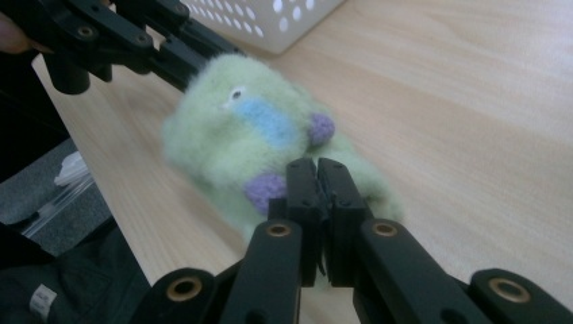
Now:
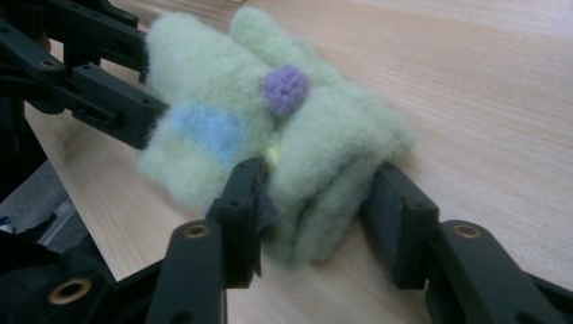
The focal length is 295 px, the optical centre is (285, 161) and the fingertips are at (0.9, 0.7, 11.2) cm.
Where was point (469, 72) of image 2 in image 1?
[464, 146]
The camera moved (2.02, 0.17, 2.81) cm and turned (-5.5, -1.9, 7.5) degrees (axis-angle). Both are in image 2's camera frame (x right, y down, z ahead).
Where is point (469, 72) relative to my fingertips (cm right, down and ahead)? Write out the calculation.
In image 1: (464, 146)
Lens distortion: small
Without the rotation = (464, 146) rotated by (5.5, 1.9, -7.5) degrees = (475, 92)
Parallax in y = 92 − 72 = 20 px
Pixels from centre = 92 − 161 = -69 px
Depth = (focal length × move down − pixels from centre × move ahead) ÷ parallax = (295 × 0.17 − (-69) × 2.81) ÷ 20 = (50.15 − (-193.89)) ÷ 20 = 244.04 ÷ 20 = 12.2 cm
Right of the camera = (x − centre x) × depth ÷ focal length = (469 − 285) × 12.2 ÷ 295 = 7.6 cm
Down from the camera = (y − centre y) × depth ÷ focal length = (72 − 161) × 12.2 ÷ 295 = -3.7 cm
Offset = (right, down, depth) − fingertips = (7.6, -3.7, 12.2) − (0.9, 0.7, 11.2) = (6.7, -4.4, 1.0) cm
Between the fingers? no
